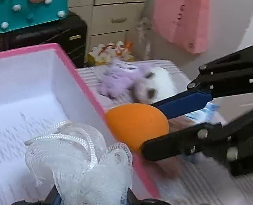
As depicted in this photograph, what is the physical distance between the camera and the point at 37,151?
14.5 centimetres

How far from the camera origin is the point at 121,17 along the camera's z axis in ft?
4.393

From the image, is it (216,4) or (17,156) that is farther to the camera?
(216,4)

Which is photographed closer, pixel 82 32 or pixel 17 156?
pixel 17 156

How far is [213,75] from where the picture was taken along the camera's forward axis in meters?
0.209

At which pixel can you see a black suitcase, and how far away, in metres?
(50,33), 0.888 metres

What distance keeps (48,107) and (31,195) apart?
168 mm

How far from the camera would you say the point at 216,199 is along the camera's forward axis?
34.8 cm

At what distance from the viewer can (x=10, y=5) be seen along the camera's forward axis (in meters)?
0.744

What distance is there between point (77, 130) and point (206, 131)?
0.279 ft

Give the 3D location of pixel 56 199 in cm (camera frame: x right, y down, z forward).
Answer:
(-3.6, 5.0, 11.5)

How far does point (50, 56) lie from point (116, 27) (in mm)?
1056

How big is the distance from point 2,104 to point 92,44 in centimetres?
102.4

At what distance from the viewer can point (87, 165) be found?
13.8cm

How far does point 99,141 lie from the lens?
15.9cm

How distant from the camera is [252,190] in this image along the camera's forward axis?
377 millimetres

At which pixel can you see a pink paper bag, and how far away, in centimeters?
(181, 17), 107.4 centimeters

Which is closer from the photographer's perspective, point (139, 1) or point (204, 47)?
point (204, 47)

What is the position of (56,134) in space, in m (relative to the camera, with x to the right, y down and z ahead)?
(-0.045, 0.021, 0.154)
